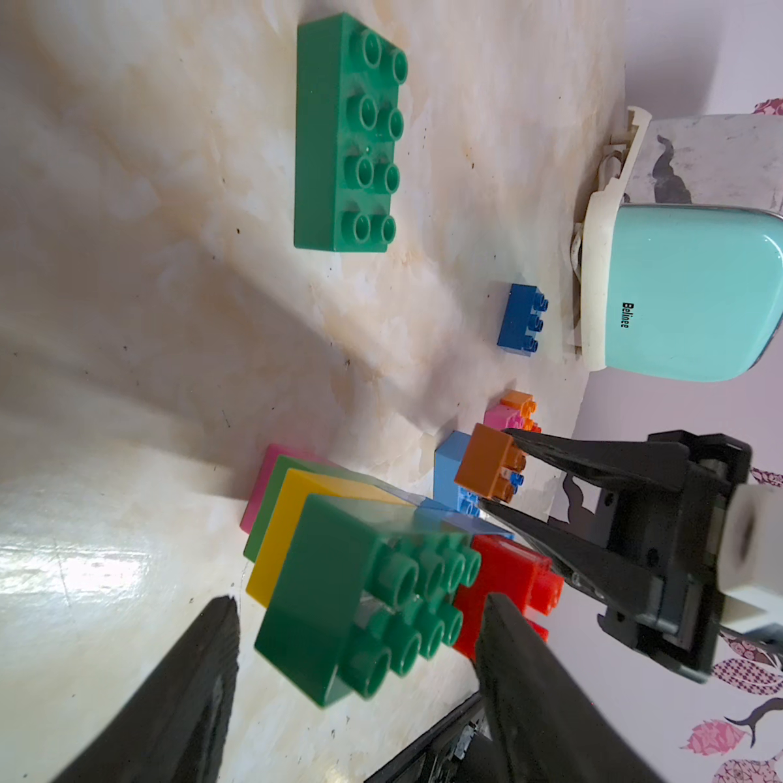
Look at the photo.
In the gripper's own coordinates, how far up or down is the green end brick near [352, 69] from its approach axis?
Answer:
up by 10.5 centimetres
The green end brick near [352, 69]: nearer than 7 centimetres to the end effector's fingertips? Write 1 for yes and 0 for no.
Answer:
0
